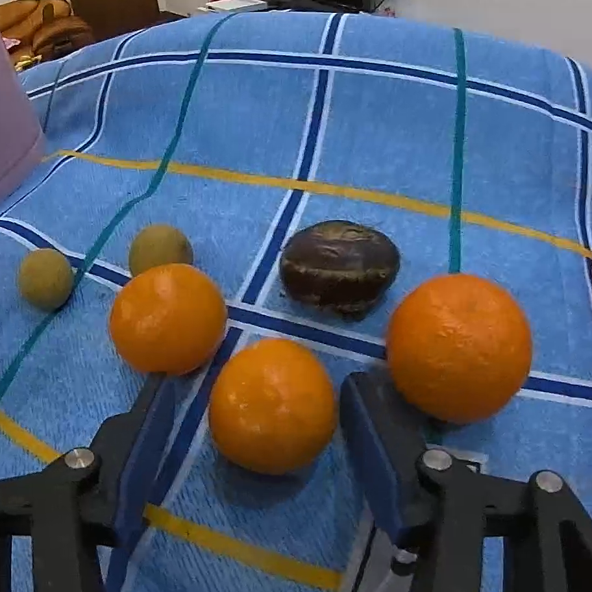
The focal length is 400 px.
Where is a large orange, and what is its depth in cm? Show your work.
Pixel: (169, 316)
Endpoints: (129, 363), (208, 277)
Span in pixels = sqrt((208 - 129)**2 + (363 - 277)**2) = 117 px
Real span ~ 3.8 cm
Distance = focal length * real span / span in pixels = 400 * 3.8 / 117 = 13.0 cm
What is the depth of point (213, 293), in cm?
13.0
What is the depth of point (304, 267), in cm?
13.0
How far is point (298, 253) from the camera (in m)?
0.135
